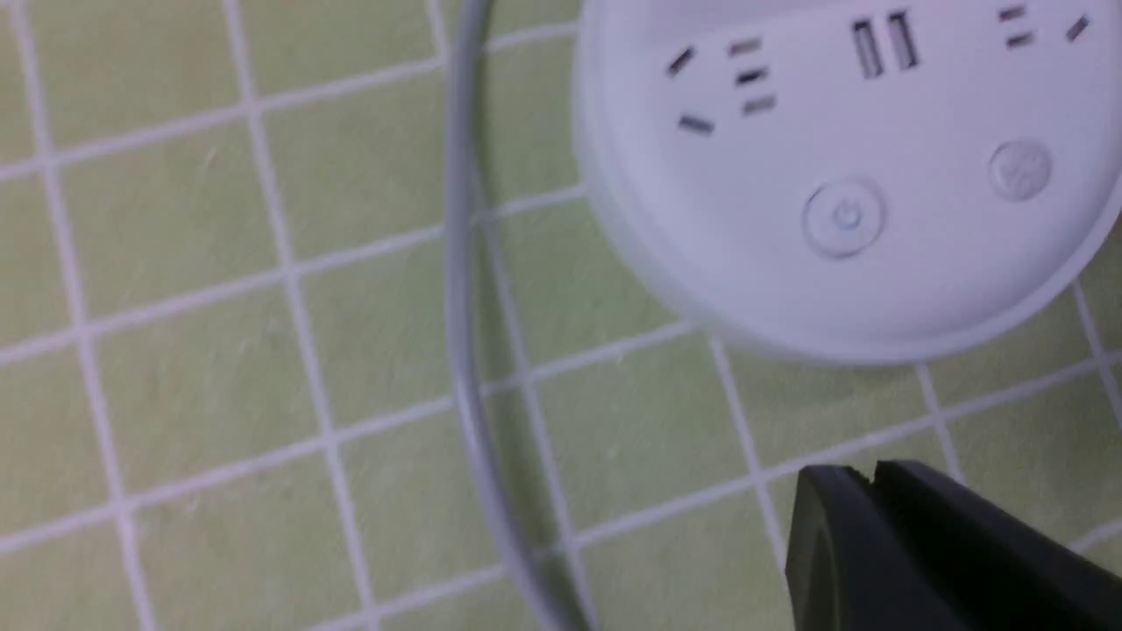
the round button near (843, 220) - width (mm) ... 18
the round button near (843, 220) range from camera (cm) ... 17.0
